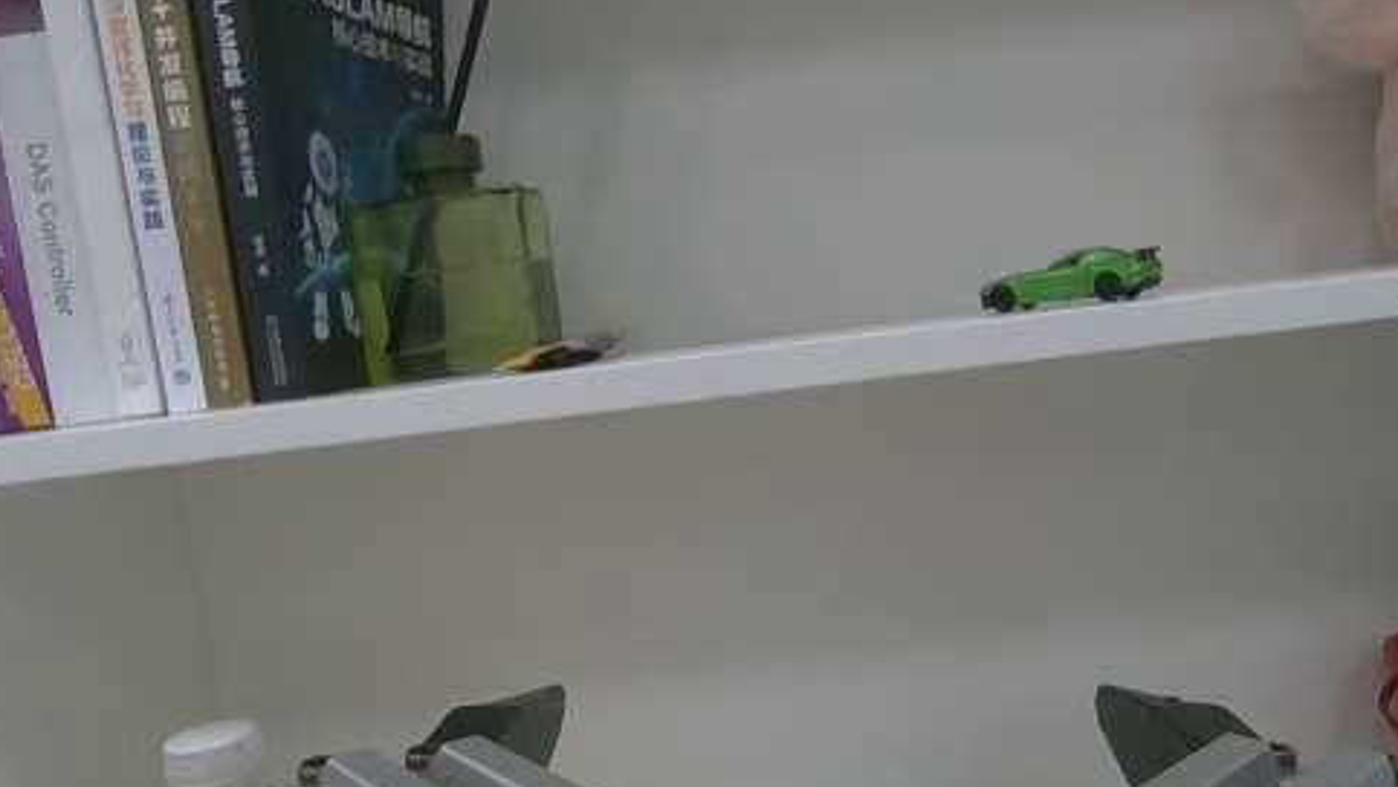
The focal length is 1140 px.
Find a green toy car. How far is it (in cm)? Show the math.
Location: (1095, 273)
Edges: (989, 285), (1162, 268)
Size in pixels = √((1162 − 989)² + (285 − 268)²) = 174 px
Physical size ≈ 7.7 cm
Distance from the camera = focal length × physical size ÷ size in pixels = 1140 × 7.7 ÷ 174 = 50.4 cm
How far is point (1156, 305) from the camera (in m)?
0.45
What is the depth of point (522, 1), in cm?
66.0
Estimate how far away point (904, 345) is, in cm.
45.0
